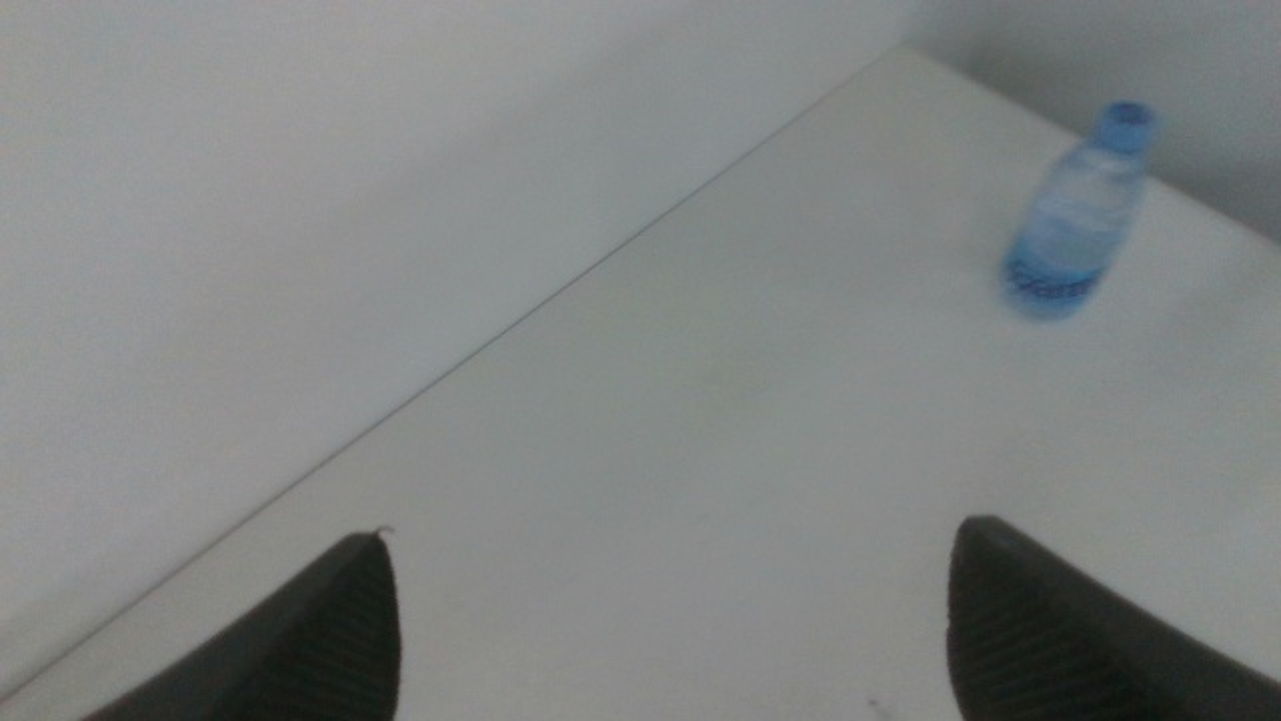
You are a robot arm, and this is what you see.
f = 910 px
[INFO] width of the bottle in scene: 2 in.
